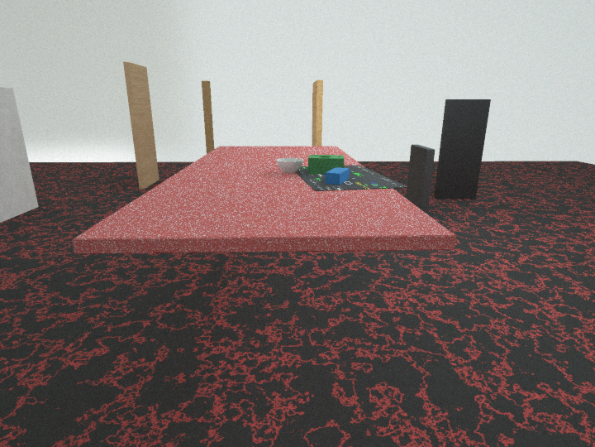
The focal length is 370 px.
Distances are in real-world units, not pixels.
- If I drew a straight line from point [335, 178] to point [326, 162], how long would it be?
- 16.6 cm
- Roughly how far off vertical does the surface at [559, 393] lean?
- 90 degrees
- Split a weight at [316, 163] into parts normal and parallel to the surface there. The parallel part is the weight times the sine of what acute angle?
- 90 degrees
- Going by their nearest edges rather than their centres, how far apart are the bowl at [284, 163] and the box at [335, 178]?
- 12.7 cm
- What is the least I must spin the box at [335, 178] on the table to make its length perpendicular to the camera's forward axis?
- 67 degrees
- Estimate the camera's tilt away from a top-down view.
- 72 degrees
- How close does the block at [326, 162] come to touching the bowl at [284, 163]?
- 1.7 cm
